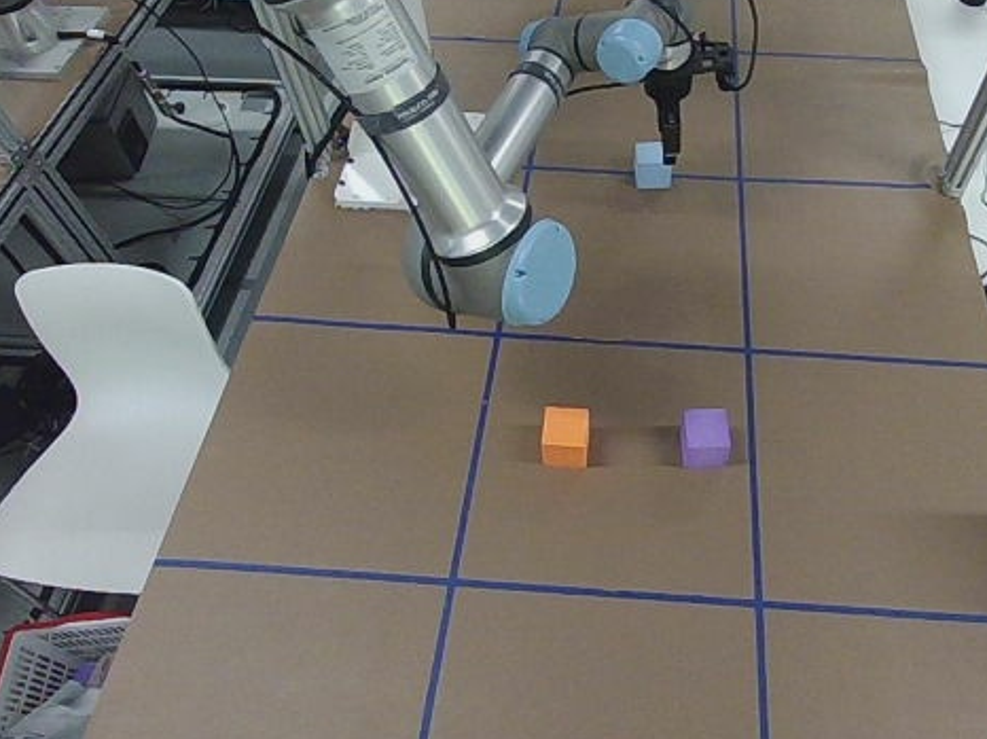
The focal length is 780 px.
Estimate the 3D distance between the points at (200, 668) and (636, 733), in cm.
53.7
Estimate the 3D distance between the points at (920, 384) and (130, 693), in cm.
114.4
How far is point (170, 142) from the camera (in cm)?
259.9
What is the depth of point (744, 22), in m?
1.768
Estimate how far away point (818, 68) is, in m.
1.655
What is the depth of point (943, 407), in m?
1.176
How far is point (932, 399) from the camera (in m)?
1.184
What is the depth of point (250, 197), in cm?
245.6
